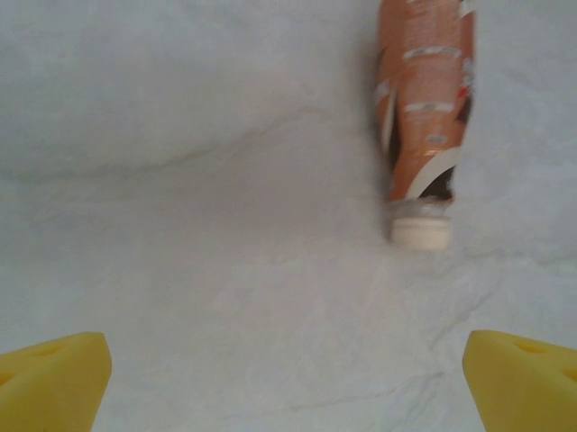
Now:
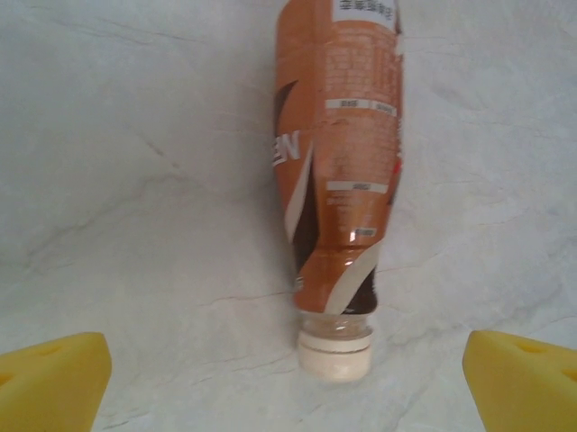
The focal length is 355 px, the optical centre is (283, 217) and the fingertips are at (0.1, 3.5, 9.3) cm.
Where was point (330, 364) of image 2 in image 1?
[414, 235]
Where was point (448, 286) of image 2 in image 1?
[511, 221]
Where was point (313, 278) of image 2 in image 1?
[400, 177]
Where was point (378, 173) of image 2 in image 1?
[443, 95]
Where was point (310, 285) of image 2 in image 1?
[398, 182]
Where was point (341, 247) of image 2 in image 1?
[417, 151]
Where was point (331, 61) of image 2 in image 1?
[407, 28]
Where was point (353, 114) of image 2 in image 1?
[423, 58]
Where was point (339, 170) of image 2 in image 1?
[413, 96]
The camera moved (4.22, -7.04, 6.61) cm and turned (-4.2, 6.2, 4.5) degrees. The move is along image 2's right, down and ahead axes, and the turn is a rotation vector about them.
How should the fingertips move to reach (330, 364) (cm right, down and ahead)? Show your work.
Same point in image 1: (414, 235)
Lens distortion: small
With the camera's turn undone = (414, 235) rotated by (4.2, -6.2, -4.5) degrees = (372, 200)
Shift in y = 200 - 364 = -164 px
Pixels from centre = 200 - 217 = -17 px
Depth = (focal length · move down - pixels from centre · move ahead) / shift = (355 · (-7.04) - (-17) · 6.61) / (-164) = (-2499.2 - (-112.37)) / (-164) = -2386.83 / (-164) = 14.6 cm
Right of the camera = (x - centre x) · depth / focal length = (330 - 283) · 14.6 / 355 = 1.9 cm
Down from the camera = (y - centre y) · depth / focal length = (364 - 217) · 14.6 / 355 = 6.0 cm
Offset = (right, down, depth) - fingertips = (1.9, 6.0, 14.6) - (0.1, 3.5, 9.3) = (1.8, 2.5, 5.3) cm
Would the fingertips close on that exact spot? no
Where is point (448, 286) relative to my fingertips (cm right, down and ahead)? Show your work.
Same point in image 1: (511, 221)
Lens distortion: small
With the camera's turn undone = (511, 221) rotated by (4.2, -6.2, -4.5) degrees = (459, 180)
Shift in y = 180 - 286 = -106 px
Pixels from centre = 180 - 217 = -37 px
Depth = (focal length · move down - pixels from centre · move ahead) / shift = (355 · (-7.04) - (-37) · 6.61) / (-106) = (-2499.2 - (-244.57)) / (-106) = -2254.63 / (-106) = 21.3 cm
Right of the camera = (x - centre x) · depth / focal length = (448 - 283) · 21.3 / 355 = 9.9 cm
Down from the camera = (y - centre y) · depth / focal length = (286 - 217) · 21.3 / 355 = 4.1 cm
Offset = (right, down, depth) - fingertips = (9.9, 4.1, 21.3) - (0.1, 3.5, 9.3) = (9.8, 0.6, 12.0) cm
Would the fingertips close on that exact spot? no
